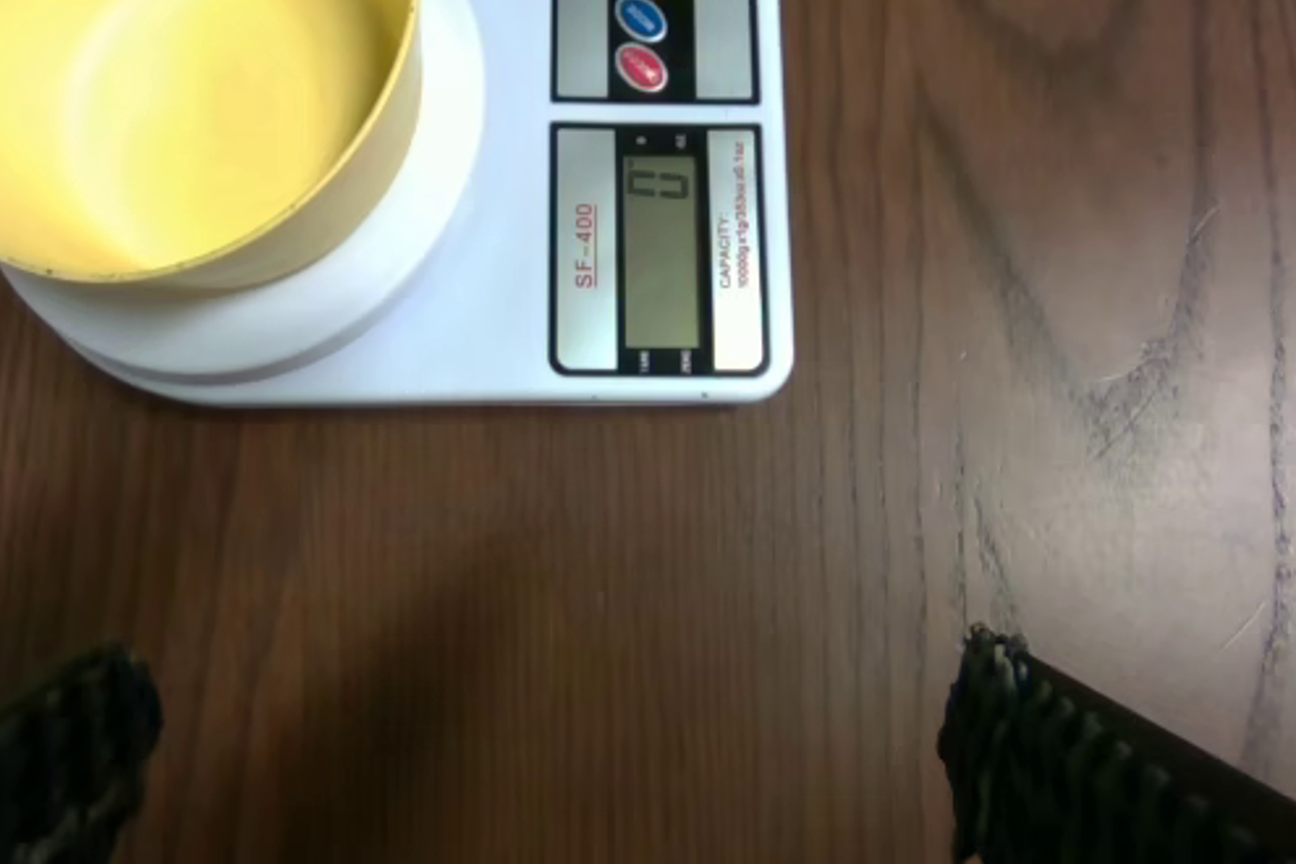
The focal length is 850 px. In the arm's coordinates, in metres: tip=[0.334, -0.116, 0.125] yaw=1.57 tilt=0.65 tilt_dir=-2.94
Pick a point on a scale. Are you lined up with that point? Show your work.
Scale: pixel (558, 273)
Spot straight below the gripper: (627, 610)
Error right in the picture ≈ -0.016 m
Error up in the picture ≈ 0.085 m
Picture right, in the arm's axes = (cos(yaw), sin(yaw)) = (cos(1.57), sin(1.57)) = (0.001, 1.000)
Picture up, in the arm's axes = (-sin(yaw), cos(yaw)) = (-1.000, 0.001)
Move = error right * picture right + error up * picture up = -0.016 * (0.001, 1.000) + 0.085 * (-1.000, 0.001) = (-0.085, -0.016) m
New position = tip + move = (0.334, -0.116) + (-0.085, -0.016) = (0.249, -0.132) m
Distance to move = sqrt((-0.085)^2 + (-0.016)^2) = 0.086 m
Lined up (within 0.02 m)? 0.086 >= 0.02, so no
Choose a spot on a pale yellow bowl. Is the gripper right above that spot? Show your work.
Pale yellow bowl: pixel (150, 74)
Spot straight below the gripper: (627, 610)
Error right in the picture ≈ -0.119 m
Error up in the picture ≈ 0.135 m
Picture right, in the arm's axes = (cos(yaw), sin(yaw)) = (cos(1.57), sin(1.57)) = (0.001, 1.000)
Picture up, in the arm's axes = (-sin(yaw), cos(yaw)) = (-1.000, 0.001)
Move = error right * picture right + error up * picture up = -0.119 * (0.001, 1.000) + 0.135 * (-1.000, 0.001) = (-0.135, -0.119) m
New position = tip + move = (0.334, -0.116) + (-0.135, -0.119) = (0.199, -0.235) m
Distance to move = sqrt((-0.135)^2 + (-0.119)^2) = 0.180 m
Lined up (within 0.02 m)? 0.180 >= 0.02, so no
